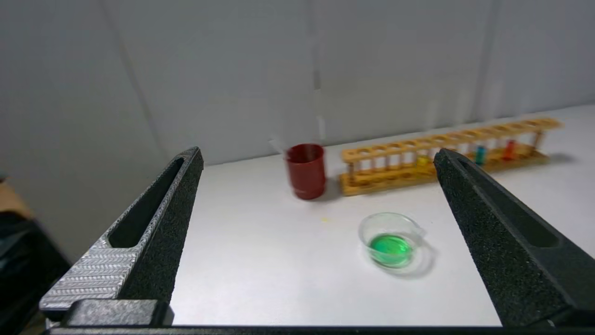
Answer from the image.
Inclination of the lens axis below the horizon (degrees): 33
